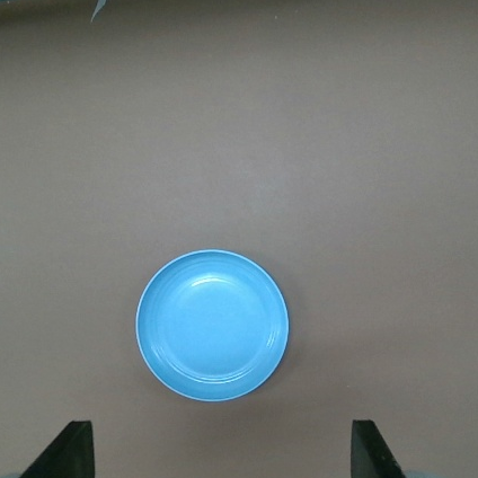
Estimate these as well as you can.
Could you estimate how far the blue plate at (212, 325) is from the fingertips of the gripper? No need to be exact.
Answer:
42 centimetres
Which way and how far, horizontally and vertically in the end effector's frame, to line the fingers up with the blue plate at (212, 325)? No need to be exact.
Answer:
4 centimetres left / 6 centimetres down
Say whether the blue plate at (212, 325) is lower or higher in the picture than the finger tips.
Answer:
higher
